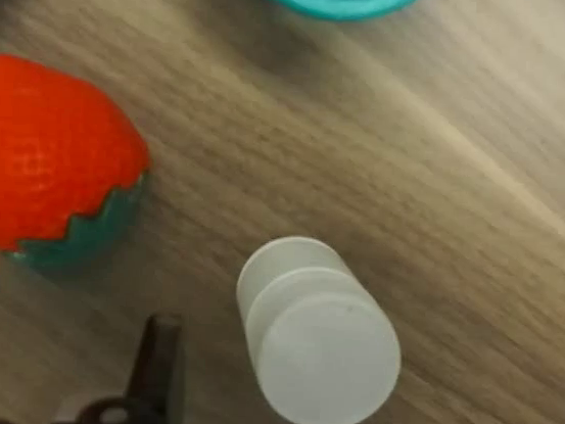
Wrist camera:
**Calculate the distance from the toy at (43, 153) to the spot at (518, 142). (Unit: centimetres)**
13.1 cm

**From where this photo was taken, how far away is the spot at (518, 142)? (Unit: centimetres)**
21.6 cm

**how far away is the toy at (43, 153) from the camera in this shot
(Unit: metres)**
0.161 m

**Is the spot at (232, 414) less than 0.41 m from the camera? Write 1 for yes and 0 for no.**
1

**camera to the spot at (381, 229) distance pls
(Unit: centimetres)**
21.6 cm

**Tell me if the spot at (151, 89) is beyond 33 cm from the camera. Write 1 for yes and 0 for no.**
0

